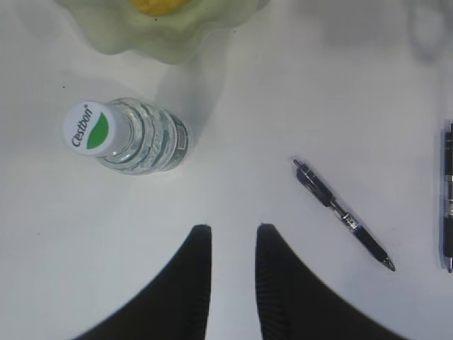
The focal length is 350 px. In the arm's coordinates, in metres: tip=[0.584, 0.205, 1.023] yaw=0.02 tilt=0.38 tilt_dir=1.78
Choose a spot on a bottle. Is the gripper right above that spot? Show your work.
Bottle: pixel (136, 137)
Spot straight below the gripper: (248, 190)
Offset right in the picture ≈ -0.068 m
Offset up in the picture ≈ 0.045 m
Picture right, in the arm's axes = (cos(yaw), sin(yaw)) = (cos(0.02), sin(0.02)) = (1.000, 0.020)
Picture up, in the arm's axes = (-sin(yaw), cos(yaw)) = (-0.020, 1.000)
Move = offset right * picture right + offset up * picture up = -0.068 * (1.000, 0.020) + 0.045 * (-0.020, 1.000) = (-0.069, 0.044) m
New position = tip + move = (0.584, 0.205) + (-0.069, 0.044) = (0.515, 0.249) m
Distance to move = sqrt((-0.069)^2 + 0.044^2) = 0.082 m
Lined up (within 0.02 m)? 0.082 >= 0.02, so no
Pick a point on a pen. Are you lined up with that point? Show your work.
Pen: pixel (307, 177)
Spot straight below the gripper: (248, 190)
Offset right in the picture ≈ 0.060 m
Offset up in the picture ≈ 0.015 m
Picture right, in the arm's axes = (cos(yaw), sin(yaw)) = (cos(0.02), sin(0.02)) = (1.000, 0.020)
Picture up, in the arm's axes = (-sin(yaw), cos(yaw)) = (-0.020, 1.000)
Move = offset right * picture right + offset up * picture up = 0.060 * (1.000, 0.020) + 0.015 * (-0.020, 1.000) = (0.060, 0.016) m
New position = tip + move = (0.584, 0.205) + (0.060, 0.016) = (0.644, 0.221) m
Distance to move = sqrt(0.060^2 + 0.016^2) = 0.062 m
Lined up (within 0.02 m)? 0.062 >= 0.02, so no
